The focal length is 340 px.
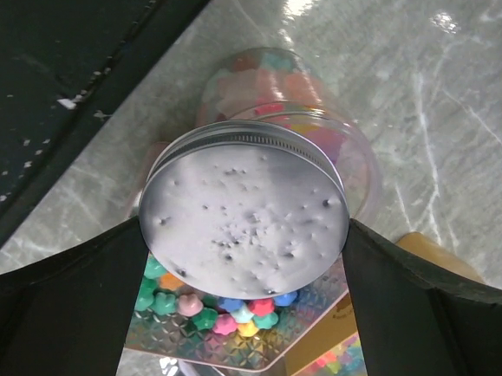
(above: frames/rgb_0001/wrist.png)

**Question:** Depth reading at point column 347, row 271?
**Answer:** Around 137 mm.

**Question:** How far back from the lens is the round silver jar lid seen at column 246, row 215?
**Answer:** The camera is 135 mm from the round silver jar lid seen at column 246, row 215.

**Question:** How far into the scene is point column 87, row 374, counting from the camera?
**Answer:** It's roughly 96 mm from the lens.

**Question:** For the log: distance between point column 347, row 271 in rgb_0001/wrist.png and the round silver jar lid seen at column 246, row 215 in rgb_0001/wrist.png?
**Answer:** Just about 47 mm.

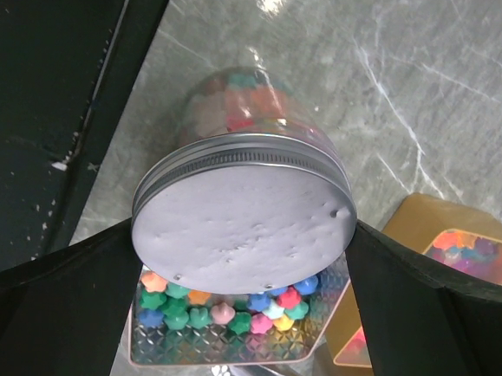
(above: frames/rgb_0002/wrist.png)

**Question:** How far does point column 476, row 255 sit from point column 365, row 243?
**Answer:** Approximately 295 mm.

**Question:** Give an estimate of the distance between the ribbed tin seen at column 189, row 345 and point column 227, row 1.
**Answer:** It's about 299 mm.

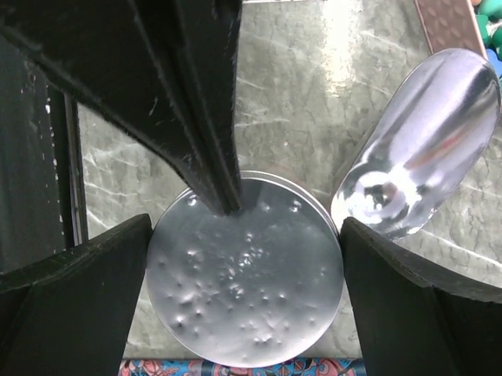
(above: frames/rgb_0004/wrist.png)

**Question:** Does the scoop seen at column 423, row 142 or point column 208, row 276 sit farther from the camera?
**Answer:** The scoop seen at column 423, row 142 lies farther out.

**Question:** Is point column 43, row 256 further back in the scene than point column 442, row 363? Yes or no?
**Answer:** Yes.

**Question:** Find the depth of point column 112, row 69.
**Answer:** I'd estimate 62 mm.

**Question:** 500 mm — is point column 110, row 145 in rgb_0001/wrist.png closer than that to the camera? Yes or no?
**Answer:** Yes.

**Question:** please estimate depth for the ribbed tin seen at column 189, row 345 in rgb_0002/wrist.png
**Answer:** 333 mm.

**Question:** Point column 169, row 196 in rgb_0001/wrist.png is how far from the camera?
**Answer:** Somewhere near 130 mm.

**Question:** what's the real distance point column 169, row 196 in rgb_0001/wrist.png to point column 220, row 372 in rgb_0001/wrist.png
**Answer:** About 341 mm, straight-line.

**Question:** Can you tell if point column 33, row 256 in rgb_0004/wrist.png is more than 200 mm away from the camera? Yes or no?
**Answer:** Yes.

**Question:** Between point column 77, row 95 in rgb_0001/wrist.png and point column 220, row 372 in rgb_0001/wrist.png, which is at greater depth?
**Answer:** Farther: point column 220, row 372 in rgb_0001/wrist.png

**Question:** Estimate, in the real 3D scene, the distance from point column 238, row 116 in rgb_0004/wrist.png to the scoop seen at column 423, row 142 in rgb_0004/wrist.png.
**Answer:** Around 116 mm, point to point.

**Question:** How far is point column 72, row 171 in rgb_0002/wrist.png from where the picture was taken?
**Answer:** It's 245 mm away.

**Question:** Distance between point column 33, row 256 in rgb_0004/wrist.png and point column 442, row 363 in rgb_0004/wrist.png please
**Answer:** My estimate is 281 mm.

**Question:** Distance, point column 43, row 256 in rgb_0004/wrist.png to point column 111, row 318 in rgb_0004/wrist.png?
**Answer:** I get 187 mm.

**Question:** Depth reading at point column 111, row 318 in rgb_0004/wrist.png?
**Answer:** It's roughly 110 mm from the lens.

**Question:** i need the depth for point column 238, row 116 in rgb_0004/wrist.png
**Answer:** Roughly 230 mm from the viewpoint.

